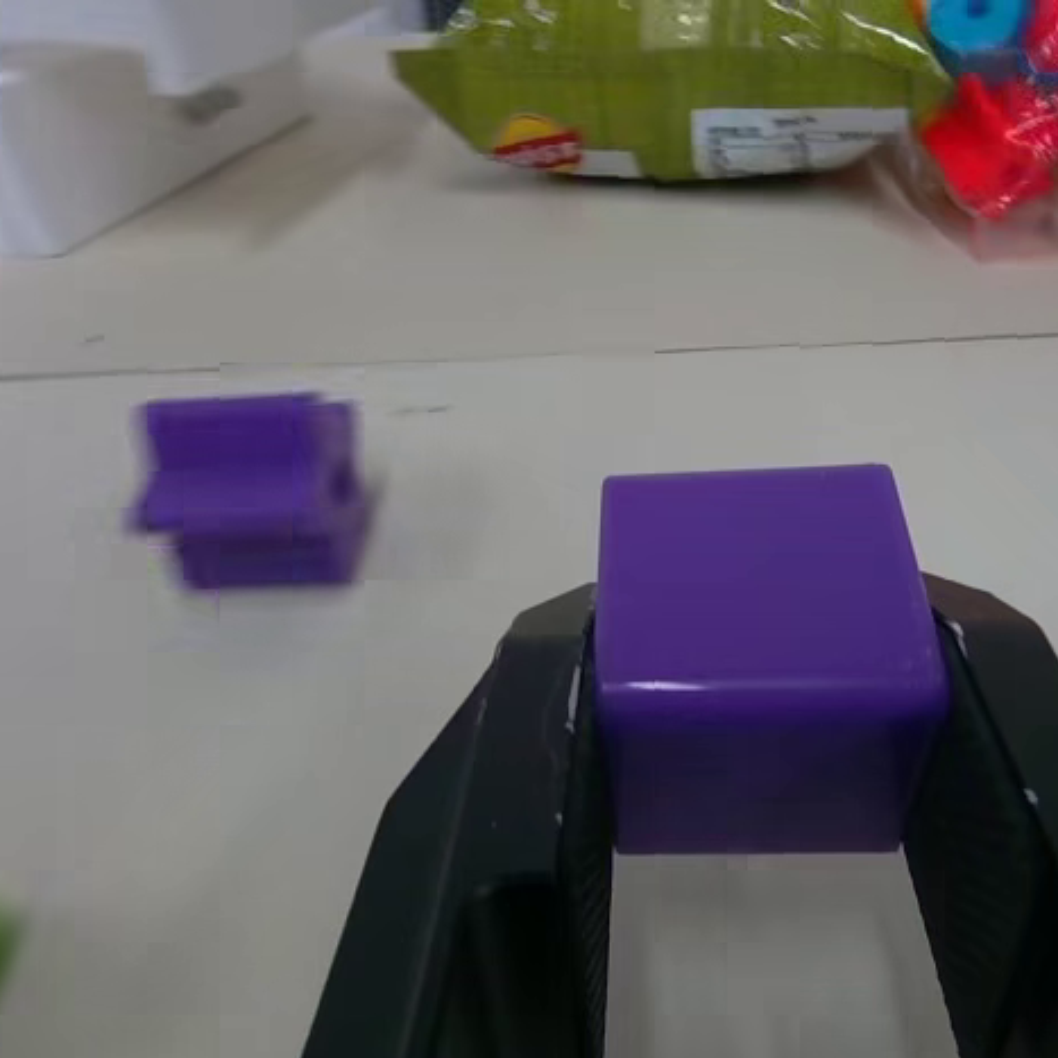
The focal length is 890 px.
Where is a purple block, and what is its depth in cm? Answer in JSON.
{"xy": [773, 678], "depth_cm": 7.1}
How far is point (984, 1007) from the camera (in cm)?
6.4
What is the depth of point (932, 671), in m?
0.071
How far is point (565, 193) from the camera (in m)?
0.352
